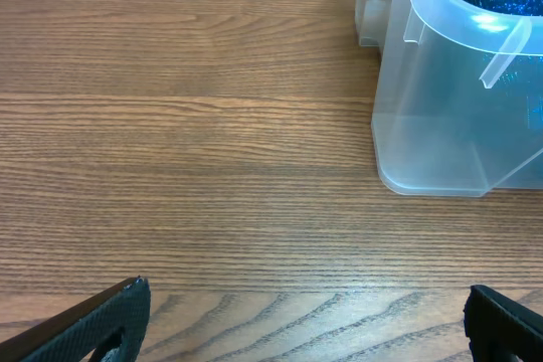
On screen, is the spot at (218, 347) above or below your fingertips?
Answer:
In the photo, the spot at (218, 347) is below the fingertips.
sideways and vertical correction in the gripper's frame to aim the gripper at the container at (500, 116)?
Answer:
It's 9.4 centimeters to the right and 3.2 centimeters up.
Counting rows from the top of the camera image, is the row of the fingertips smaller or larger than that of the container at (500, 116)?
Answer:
The row number is larger for the fingertips.
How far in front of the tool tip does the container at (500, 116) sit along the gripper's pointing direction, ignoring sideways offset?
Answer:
About 8.4 centimeters, forward only.
